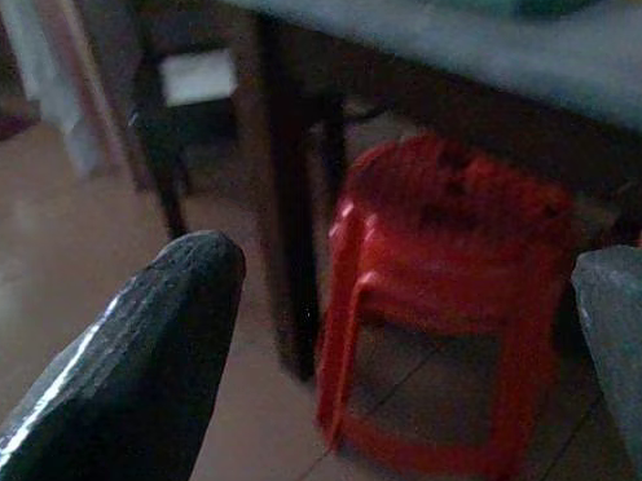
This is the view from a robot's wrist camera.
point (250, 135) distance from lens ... 26in.
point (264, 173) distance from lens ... 27in.
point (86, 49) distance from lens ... 48in.
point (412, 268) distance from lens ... 23in.
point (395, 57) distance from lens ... 16in.
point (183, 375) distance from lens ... 3in.
